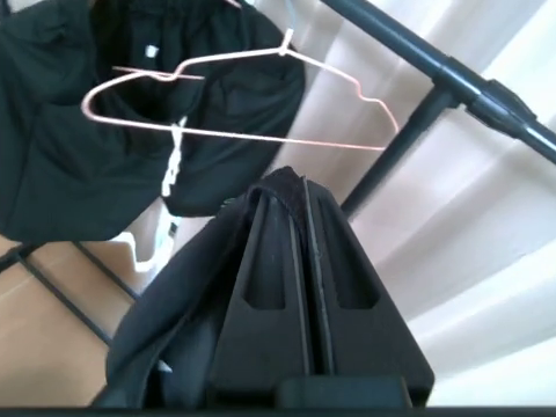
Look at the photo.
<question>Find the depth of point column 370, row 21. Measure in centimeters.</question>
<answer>36.5 cm.</answer>
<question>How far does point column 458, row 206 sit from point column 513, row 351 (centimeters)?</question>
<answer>30.7 cm.</answer>
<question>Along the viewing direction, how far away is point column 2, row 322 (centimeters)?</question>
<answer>112.5 cm.</answer>
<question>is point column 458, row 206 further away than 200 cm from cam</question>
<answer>No.</answer>
